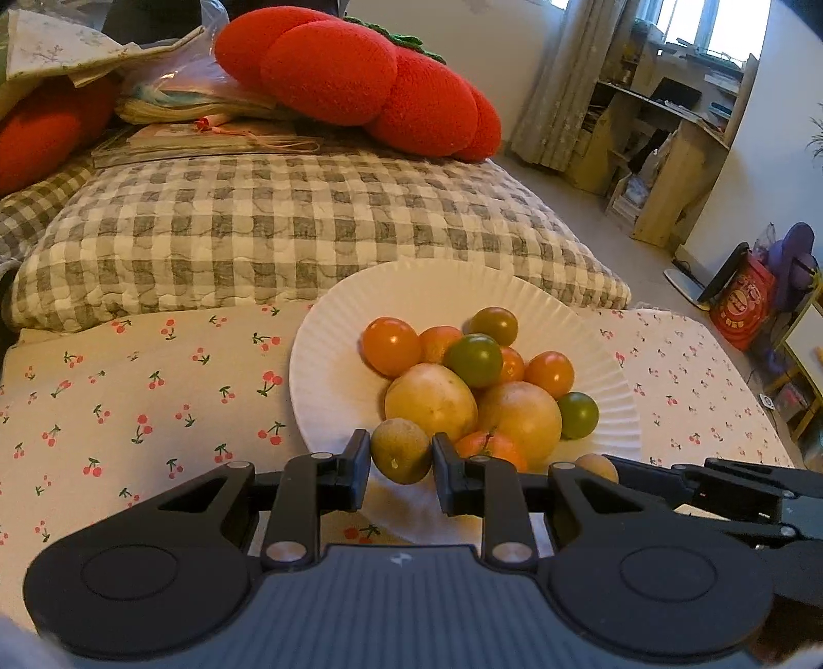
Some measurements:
[request] With the gripper opened to 0.74 inches, will the green fruit at (476,358) fit between the fingers? Reply YES or NO.
[reply] NO
[request] What's the 3D distance the grey checked quilt at (221,231) to the cherry-print cloth at (112,414)? Don't use digits.
[reply] Six inches
[request] Hey, which is nearer the camera, the grey checked quilt at (221,231) or the white plate at (335,393)?
[reply] The white plate
